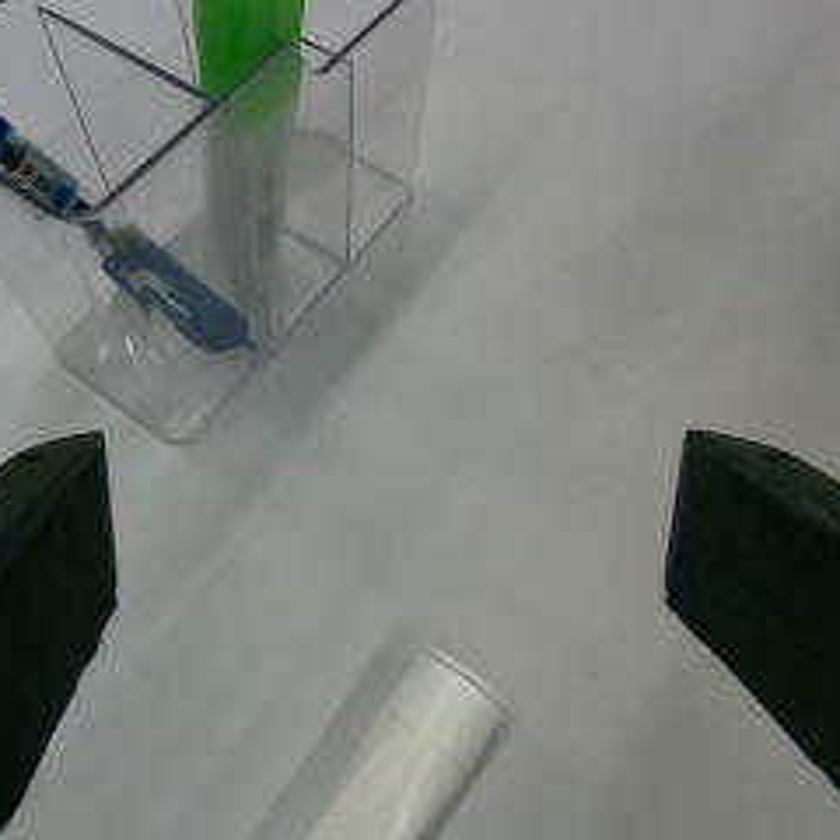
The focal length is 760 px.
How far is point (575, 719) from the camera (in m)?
0.192
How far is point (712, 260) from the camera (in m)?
0.255
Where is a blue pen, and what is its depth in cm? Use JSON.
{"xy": [187, 295], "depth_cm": 18.0}
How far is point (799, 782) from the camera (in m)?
0.184
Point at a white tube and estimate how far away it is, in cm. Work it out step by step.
Pixel: (439, 722)
Opposite edges: (367, 740), (454, 792)
Span in pixels = √((454 - 367)² + (792 - 740)²) = 101 px
Physical span ≈ 2.2 cm
Distance from the camera = focal length · physical span / span in pixels = 760 · 2.2 / 101 = 16.6 cm
